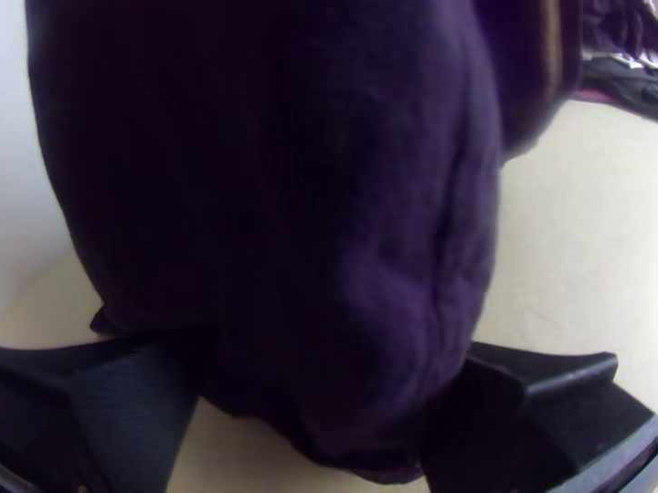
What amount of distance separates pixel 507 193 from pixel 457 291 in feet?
0.562

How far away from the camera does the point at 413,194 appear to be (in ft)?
0.167

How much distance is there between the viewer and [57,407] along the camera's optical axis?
3.2cm

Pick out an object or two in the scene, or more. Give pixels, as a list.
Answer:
- hanging dark purple-looking cloth (293, 202)

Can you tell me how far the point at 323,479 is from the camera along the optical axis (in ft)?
0.342

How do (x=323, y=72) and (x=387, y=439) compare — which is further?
(x=387, y=439)

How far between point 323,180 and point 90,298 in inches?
12.60

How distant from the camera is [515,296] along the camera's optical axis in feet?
0.458

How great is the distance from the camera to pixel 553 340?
0.116 m

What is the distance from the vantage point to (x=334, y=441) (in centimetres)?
7.3

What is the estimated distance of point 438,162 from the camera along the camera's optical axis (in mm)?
50

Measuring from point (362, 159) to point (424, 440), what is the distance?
0.078 metres

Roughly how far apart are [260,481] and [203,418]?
4.8 centimetres

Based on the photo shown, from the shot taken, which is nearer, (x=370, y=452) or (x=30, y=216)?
(x=370, y=452)

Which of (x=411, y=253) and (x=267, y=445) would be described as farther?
(x=267, y=445)

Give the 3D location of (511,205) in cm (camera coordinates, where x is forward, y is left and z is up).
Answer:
(18.3, -12.1, 2.7)

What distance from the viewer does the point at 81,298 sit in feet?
0.847

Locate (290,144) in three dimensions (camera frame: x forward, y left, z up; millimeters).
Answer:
(49, 6, 16)
